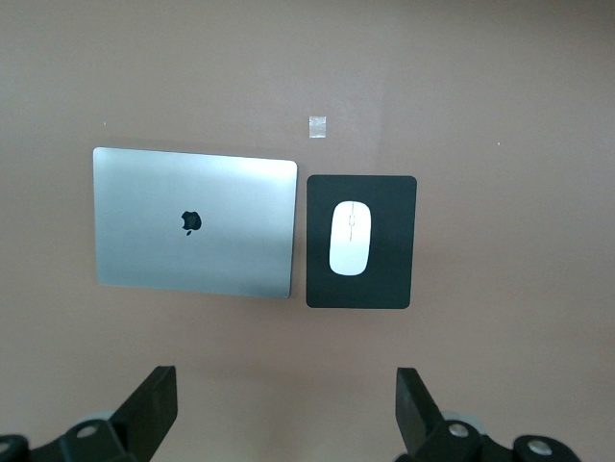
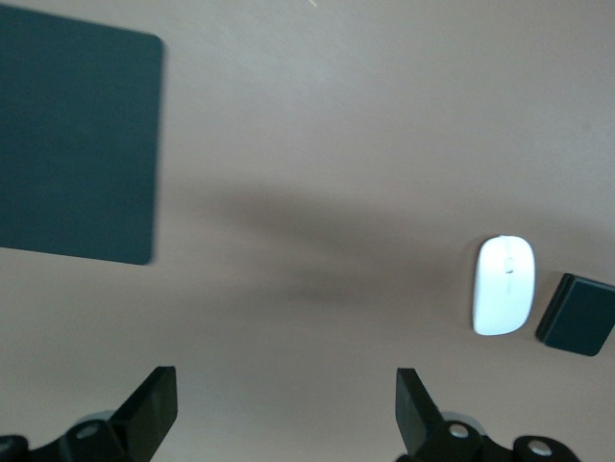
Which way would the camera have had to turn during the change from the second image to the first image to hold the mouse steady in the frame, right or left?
left
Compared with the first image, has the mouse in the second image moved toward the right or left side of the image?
right
